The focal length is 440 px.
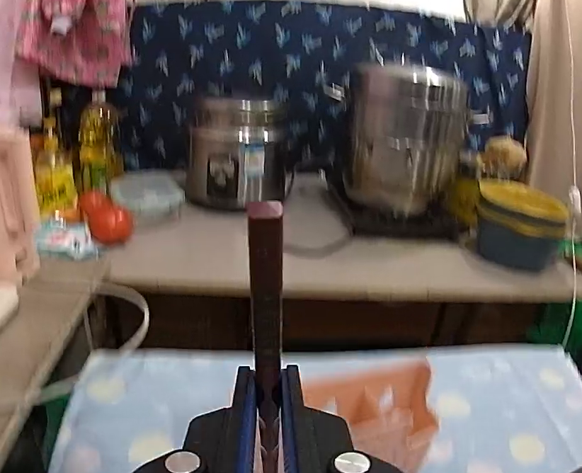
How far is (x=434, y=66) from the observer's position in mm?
1155

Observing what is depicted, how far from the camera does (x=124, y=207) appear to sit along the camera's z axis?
0.833 m

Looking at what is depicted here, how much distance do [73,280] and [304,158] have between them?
82.9 cm

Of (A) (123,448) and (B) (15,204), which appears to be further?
(B) (15,204)

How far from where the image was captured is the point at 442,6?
1198mm

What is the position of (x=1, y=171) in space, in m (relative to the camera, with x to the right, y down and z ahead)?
(-0.412, -0.100, 0.522)

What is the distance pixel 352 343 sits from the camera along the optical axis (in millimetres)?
916

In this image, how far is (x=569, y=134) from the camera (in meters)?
1.068

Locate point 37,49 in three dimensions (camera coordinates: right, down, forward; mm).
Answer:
(-592, -457, 842)

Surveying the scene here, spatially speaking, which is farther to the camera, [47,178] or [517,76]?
[517,76]

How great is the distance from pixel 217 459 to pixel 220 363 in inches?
20.72

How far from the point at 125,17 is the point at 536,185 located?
1.235 m

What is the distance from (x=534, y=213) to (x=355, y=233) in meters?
0.395

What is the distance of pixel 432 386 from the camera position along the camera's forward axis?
1.812ft

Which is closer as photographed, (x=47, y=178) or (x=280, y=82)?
(x=47, y=178)

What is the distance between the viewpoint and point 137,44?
3.572ft

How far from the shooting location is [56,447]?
40.8cm

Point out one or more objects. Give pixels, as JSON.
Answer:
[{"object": "dark red chopstick", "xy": [265, 287]}]
